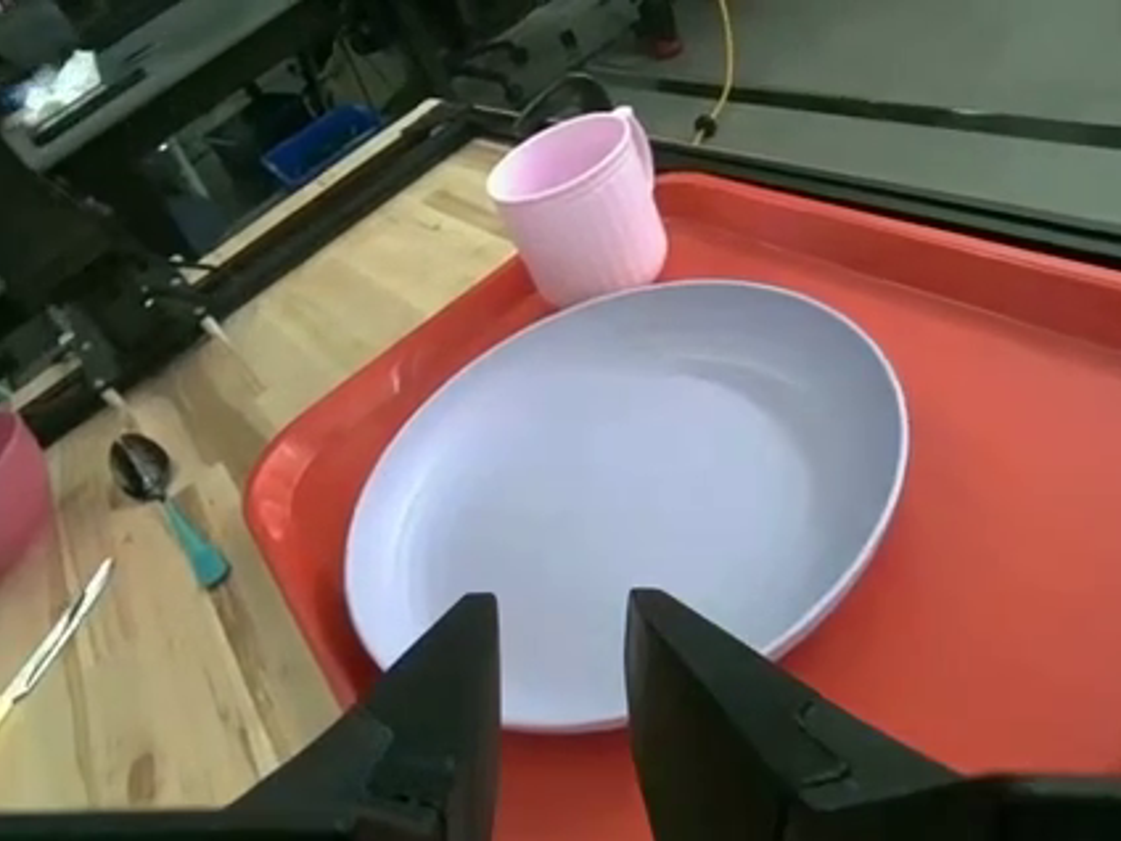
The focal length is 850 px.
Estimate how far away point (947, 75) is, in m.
2.25
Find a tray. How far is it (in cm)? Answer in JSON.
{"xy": [1095, 503], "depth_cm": 30.1}
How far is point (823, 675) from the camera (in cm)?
30.2
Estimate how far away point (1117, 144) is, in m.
1.80
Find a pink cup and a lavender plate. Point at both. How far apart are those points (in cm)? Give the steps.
Pink cup: pixel (577, 204), depth ≈ 45.1 cm
Lavender plate: pixel (633, 490), depth ≈ 39.6 cm
Gap in the image plane ≈ 15.2 cm
Depth gap = 45.1 − 39.6 = 5.5 cm
Straight-line distance = √(gap in the image plane² + depth gap²) = √(15.2² + 5.5²) = 16.2 cm
